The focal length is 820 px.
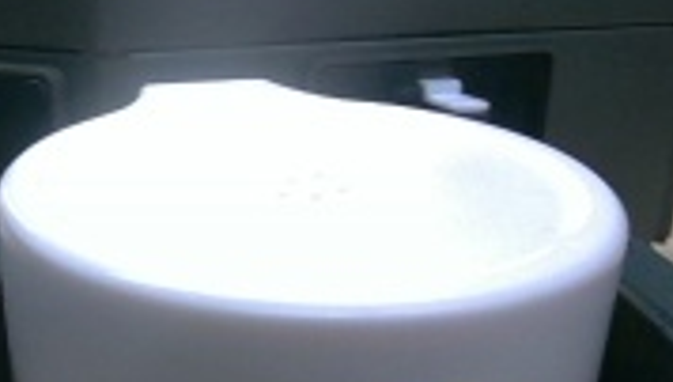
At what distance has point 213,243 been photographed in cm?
6.5

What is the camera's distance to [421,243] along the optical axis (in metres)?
0.069

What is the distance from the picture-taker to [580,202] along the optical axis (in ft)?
0.260

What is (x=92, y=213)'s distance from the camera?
2.70 inches

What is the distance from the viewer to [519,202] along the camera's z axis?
0.261 feet

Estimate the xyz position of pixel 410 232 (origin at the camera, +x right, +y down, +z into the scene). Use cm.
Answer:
(0.6, 0.4, 7.1)

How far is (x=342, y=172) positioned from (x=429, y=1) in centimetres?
14.1

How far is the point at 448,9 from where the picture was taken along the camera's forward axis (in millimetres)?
218

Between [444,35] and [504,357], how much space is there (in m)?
0.164

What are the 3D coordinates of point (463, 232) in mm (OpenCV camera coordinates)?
(10, 4, 73)

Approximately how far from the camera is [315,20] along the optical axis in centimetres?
20.0

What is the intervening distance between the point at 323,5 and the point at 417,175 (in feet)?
0.409

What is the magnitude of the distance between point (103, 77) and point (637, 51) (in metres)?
0.157

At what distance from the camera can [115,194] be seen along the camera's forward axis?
0.073m

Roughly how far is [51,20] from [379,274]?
13.9 cm

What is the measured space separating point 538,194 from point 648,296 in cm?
1.6

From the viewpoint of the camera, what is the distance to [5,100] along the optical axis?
18.3 cm

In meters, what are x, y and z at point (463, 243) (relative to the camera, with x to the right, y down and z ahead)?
(0.010, 0.004, 0.070)
